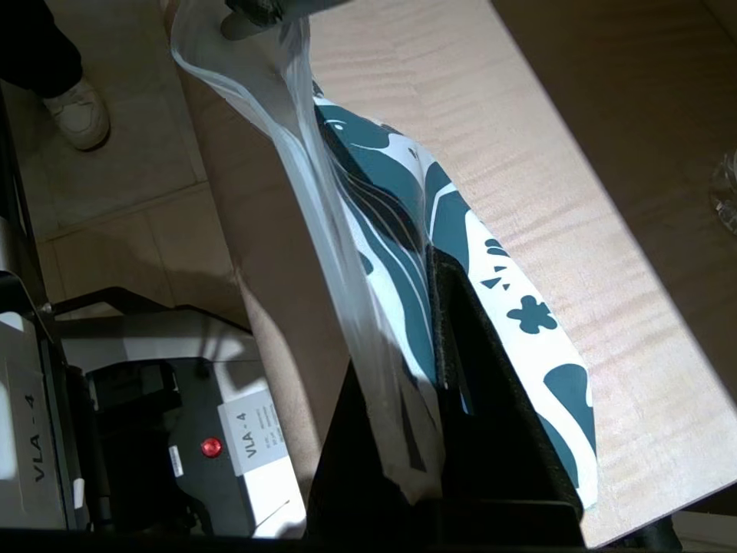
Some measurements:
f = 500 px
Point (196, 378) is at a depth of 735 mm.
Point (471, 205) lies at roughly 268 mm from the camera.
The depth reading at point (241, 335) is 757 mm.
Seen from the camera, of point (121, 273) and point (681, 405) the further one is point (121, 273).
